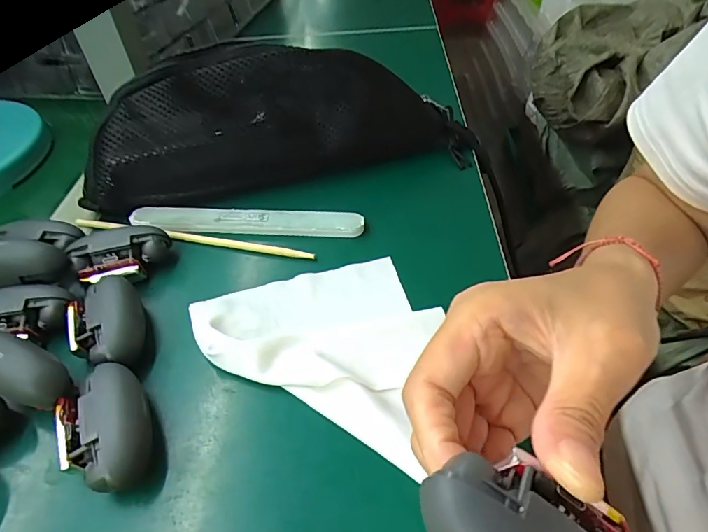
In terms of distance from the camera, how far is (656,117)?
0.295 metres

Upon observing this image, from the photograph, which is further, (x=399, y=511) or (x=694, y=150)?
(x=694, y=150)

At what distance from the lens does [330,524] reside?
7.77 inches

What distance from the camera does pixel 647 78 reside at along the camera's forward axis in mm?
980

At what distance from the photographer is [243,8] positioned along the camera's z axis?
2.020 feet

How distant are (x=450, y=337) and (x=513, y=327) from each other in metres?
0.024

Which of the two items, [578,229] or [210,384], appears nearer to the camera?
[210,384]

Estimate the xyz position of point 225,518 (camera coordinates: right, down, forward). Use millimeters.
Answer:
(-57, 112, 202)

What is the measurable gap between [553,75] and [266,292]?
108.9 cm

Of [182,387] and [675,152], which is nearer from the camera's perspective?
[182,387]

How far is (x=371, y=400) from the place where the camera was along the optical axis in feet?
0.756

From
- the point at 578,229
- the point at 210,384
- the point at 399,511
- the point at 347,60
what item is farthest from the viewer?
the point at 578,229

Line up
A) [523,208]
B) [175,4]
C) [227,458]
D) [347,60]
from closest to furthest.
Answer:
[227,458] < [347,60] < [175,4] < [523,208]

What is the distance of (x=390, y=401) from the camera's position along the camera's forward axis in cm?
23.3

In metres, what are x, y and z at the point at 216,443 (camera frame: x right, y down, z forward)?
(-0.068, 0.088, 0.226)

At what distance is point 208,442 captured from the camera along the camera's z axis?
22.7 cm

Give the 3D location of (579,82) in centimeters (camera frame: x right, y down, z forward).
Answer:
(51.0, -41.5, 103.0)

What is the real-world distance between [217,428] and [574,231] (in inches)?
45.85

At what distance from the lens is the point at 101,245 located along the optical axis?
295mm

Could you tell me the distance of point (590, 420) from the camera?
14.0 cm

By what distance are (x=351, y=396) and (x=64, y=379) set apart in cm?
14.2

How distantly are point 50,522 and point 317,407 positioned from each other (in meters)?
0.128

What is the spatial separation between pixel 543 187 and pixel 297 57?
43.10 inches
